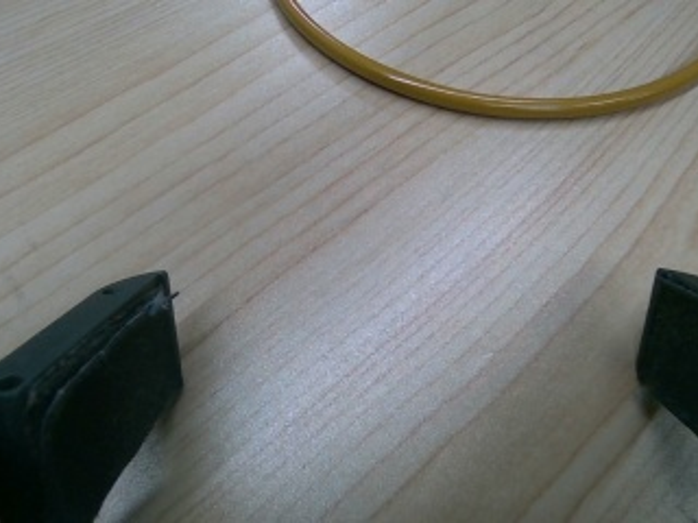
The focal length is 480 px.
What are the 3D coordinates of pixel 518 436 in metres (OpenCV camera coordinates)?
(0.033, 0.035, 0.092)

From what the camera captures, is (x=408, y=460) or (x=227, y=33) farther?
(x=227, y=33)

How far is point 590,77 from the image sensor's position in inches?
5.16

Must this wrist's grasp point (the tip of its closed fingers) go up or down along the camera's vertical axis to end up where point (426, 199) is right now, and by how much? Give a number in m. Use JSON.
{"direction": "up", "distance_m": 0.023}

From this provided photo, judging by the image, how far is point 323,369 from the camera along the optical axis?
9.9 centimetres

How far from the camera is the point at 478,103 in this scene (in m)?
0.124

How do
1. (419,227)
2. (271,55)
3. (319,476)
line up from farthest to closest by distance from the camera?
(271,55) → (419,227) → (319,476)

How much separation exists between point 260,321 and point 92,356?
0.043m

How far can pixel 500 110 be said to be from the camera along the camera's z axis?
12.3 centimetres

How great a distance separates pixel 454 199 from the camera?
115 millimetres

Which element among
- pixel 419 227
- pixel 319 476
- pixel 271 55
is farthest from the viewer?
pixel 271 55

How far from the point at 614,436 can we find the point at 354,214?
0.072 meters

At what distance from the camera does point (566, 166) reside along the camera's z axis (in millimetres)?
118

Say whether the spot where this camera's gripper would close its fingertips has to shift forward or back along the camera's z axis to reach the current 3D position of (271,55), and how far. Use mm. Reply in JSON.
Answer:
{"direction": "forward", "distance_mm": 24}

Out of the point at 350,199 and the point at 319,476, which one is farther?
the point at 350,199

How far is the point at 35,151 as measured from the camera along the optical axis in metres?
0.125

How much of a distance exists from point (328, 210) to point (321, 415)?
1.88 inches

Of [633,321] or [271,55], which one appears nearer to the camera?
[633,321]

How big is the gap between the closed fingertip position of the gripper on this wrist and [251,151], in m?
0.052

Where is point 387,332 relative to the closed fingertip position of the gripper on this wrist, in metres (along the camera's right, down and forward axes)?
(-0.004, 0.008, -0.012)

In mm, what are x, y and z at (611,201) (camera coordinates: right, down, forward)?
(64, -15, 113)

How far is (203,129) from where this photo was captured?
126 millimetres

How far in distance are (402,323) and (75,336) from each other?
0.203ft

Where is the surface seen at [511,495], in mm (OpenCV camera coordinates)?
(31, 44, 88)

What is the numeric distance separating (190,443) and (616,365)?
0.289 ft

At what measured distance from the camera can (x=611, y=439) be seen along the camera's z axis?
0.091 m

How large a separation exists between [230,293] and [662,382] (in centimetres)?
8.6
